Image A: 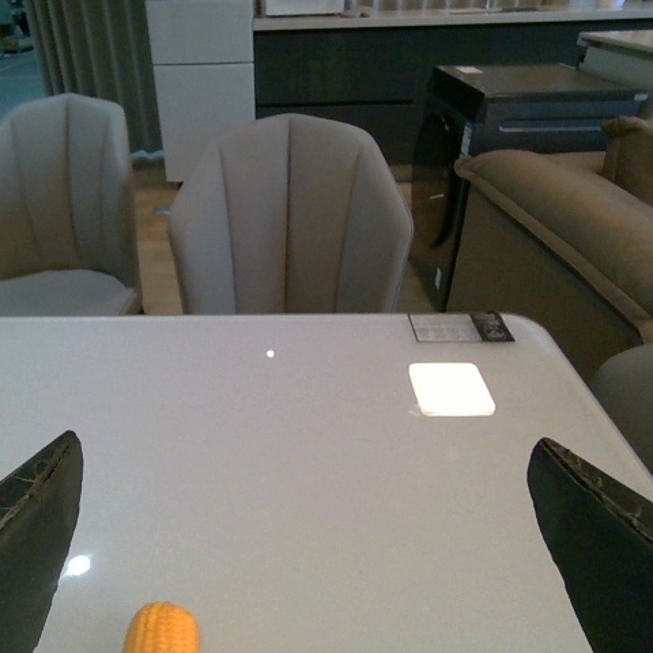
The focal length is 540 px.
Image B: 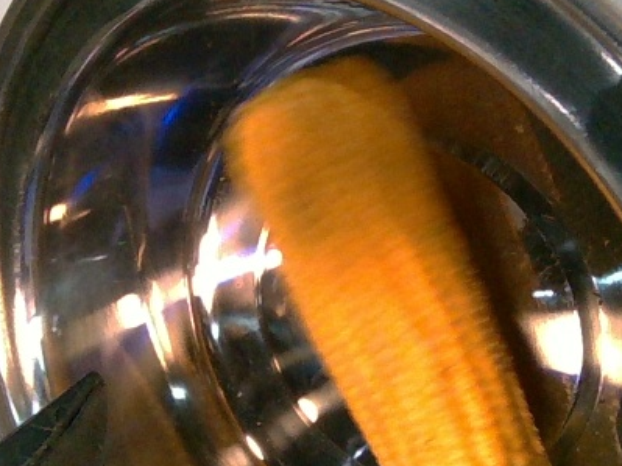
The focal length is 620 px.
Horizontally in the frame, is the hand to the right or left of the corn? left
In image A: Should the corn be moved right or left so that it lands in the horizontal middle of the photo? right
